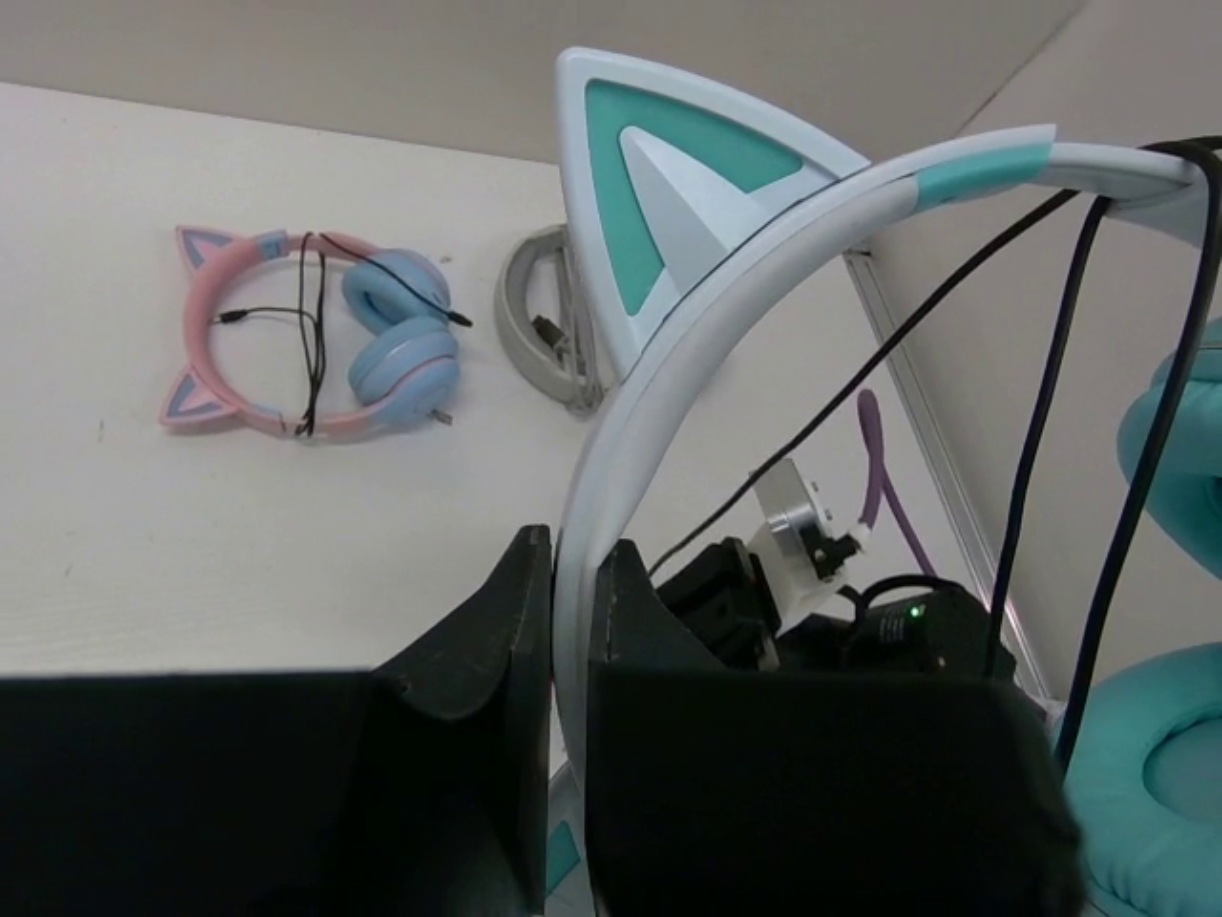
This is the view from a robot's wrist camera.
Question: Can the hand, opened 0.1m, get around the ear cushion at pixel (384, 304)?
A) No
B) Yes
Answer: B)

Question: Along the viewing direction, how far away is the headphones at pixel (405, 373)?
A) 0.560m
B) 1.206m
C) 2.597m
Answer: A)

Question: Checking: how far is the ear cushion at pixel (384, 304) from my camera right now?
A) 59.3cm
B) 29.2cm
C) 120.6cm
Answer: A)

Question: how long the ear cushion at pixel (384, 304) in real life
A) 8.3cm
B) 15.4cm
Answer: A)

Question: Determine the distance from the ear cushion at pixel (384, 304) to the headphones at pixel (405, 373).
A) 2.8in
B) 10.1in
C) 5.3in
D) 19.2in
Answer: A)

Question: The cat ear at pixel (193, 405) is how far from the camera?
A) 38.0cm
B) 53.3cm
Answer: B)

